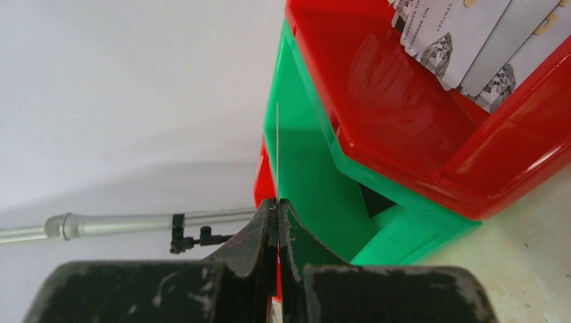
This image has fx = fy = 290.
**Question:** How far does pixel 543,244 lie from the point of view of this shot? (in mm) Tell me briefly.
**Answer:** About 127 mm from the camera.

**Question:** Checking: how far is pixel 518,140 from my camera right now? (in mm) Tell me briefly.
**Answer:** Around 97 mm.

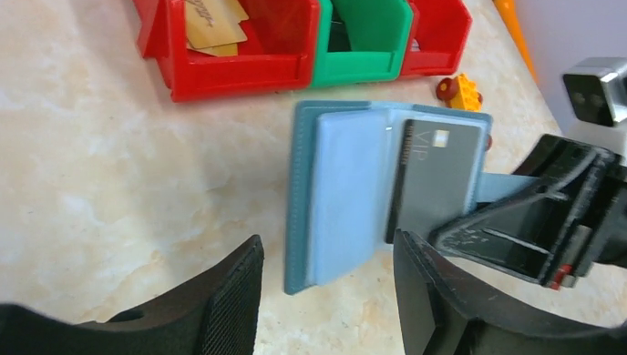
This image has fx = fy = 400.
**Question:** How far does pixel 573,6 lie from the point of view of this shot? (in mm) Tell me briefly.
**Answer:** About 686 mm from the camera.

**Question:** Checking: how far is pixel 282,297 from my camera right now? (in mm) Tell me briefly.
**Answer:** Around 286 mm.

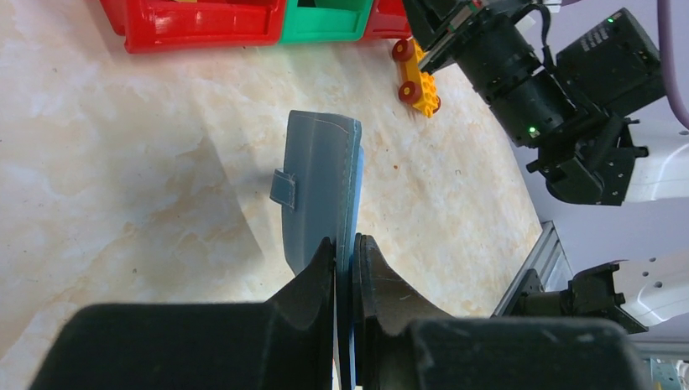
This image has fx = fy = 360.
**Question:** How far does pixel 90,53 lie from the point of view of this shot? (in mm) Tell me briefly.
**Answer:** About 225 mm from the camera.

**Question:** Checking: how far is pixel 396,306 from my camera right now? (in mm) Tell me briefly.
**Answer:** Around 80 mm.

